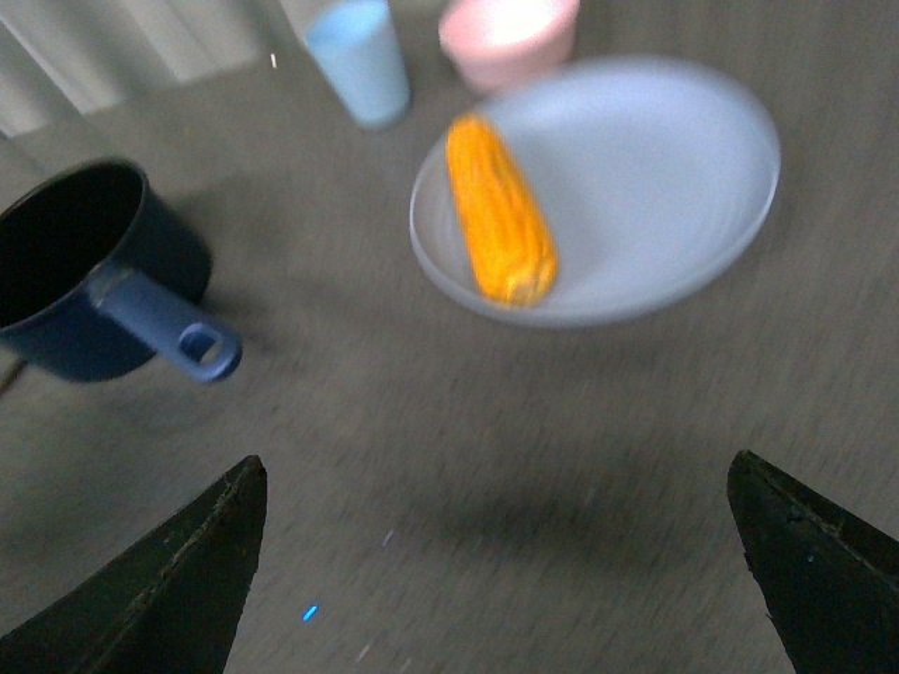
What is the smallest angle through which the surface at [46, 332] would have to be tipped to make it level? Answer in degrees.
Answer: approx. 87°
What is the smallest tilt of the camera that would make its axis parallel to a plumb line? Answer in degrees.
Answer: approx. 39°
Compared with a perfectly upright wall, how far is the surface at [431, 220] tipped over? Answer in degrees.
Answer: approx. 57°
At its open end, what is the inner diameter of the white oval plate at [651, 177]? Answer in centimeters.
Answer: approx. 20.9 cm
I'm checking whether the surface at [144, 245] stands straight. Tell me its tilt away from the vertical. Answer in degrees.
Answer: approx. 4°
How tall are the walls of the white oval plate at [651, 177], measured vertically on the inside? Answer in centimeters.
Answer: approx. 2.2 cm
